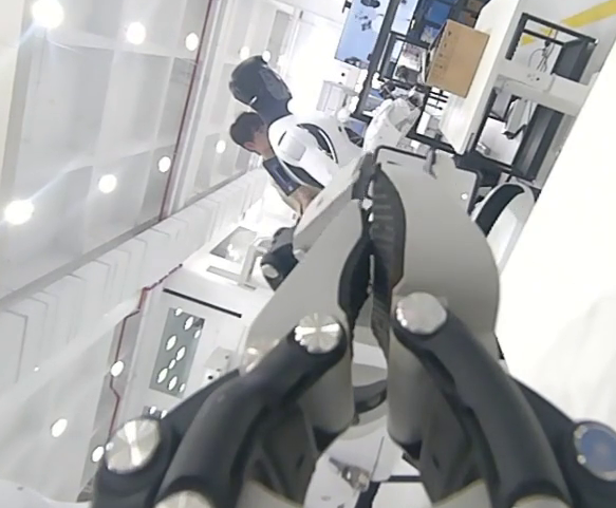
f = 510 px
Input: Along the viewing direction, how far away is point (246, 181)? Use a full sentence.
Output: Point (246, 181) has a depth from the camera of 5.85 meters.
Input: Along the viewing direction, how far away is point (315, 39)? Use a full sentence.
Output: Point (315, 39) has a depth from the camera of 5.04 meters.
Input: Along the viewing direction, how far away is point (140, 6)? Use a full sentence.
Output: Point (140, 6) has a depth from the camera of 4.25 meters.
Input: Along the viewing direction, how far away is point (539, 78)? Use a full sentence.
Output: Point (539, 78) has a depth from the camera of 1.28 meters.
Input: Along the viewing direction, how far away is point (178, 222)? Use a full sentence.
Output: Point (178, 222) has a depth from the camera of 5.51 meters.
